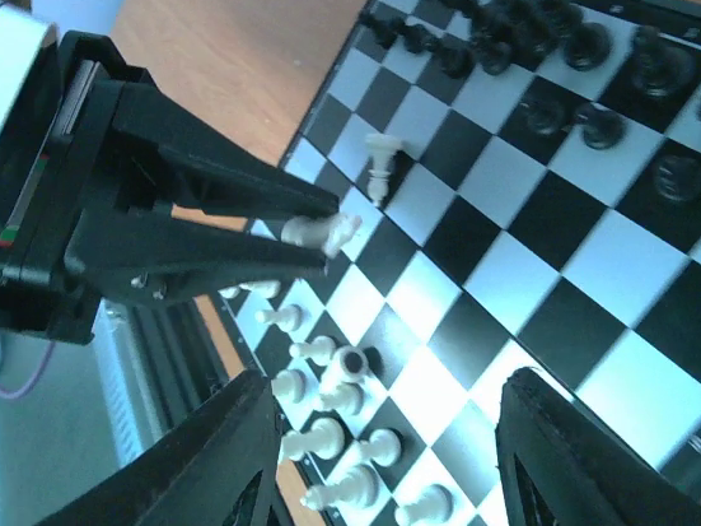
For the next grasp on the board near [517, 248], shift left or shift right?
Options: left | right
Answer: right
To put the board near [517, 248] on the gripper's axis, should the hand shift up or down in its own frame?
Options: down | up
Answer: down
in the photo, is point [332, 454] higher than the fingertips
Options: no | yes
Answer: no
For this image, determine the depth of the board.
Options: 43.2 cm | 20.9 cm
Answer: 20.9 cm
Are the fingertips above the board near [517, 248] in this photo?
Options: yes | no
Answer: no
